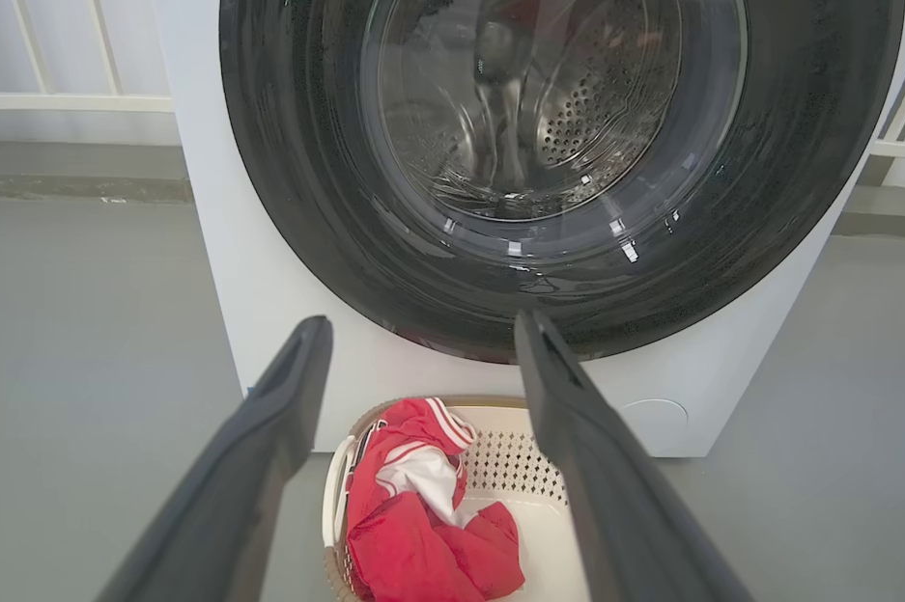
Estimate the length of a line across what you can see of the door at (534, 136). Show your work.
Real size ≈ 45.2 cm
Edge pixels: (235, 136), (868, 136)
Size in pixels = 868 - 235 = 633 px
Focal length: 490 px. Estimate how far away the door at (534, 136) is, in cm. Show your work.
Depth = focal length × real size / size in pixels = 490 × 45.2 / 633 = 35.0 cm
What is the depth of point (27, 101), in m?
1.098
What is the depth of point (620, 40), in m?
0.374
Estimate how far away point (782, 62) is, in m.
0.327
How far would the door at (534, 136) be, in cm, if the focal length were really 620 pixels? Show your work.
Depth = focal length × real size / size in pixels = 620 × 45.2 / 633 = 44.3 cm
